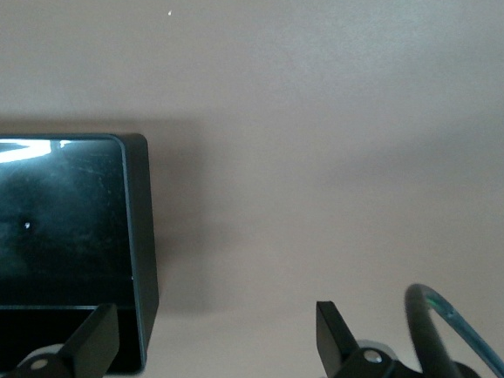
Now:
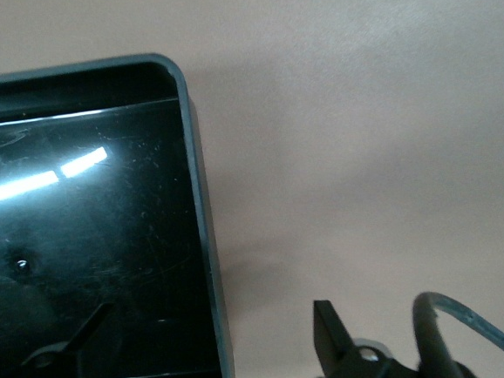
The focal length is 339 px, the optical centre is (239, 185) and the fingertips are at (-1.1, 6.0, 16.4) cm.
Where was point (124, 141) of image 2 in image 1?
[99, 157]
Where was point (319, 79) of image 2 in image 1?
[238, 131]
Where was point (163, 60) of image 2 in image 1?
[115, 138]
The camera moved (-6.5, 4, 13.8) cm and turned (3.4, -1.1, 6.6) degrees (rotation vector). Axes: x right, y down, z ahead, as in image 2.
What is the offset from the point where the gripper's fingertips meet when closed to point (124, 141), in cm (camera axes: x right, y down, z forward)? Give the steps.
Match in image 1: (99, 157)
Lens distortion: small
With the camera's turn undone = (99, 157) rotated by (-3.4, 1.1, -6.6) degrees = (106, 193)
Disparity in y = 193 - 141 = 52 px
Pixels from centre = 193 - 185 = 8 px
Depth = (focal length · move down - pixels from centre · move ahead) / disparity = (339 · 4 - 8 · 13.8) / 52 = (1356 - 110.4) / 52 = 1245.6 / 52 = 24.0 cm
Right of the camera = (x - centre x) · depth / focal length = (124 - 239) · 24.0 / 339 = -8.1 cm
Down from the camera = (y - centre y) · depth / focal length = (141 - 185) · 24.0 / 339 = -3.1 cm
From the fingertips = (right, down, depth) - fingertips = (-8.1, -3.1, 24.0) - (-1.1, 6.0, 16.4) = (-7.0, -9.1, 7.6) cm
Between the fingers? no
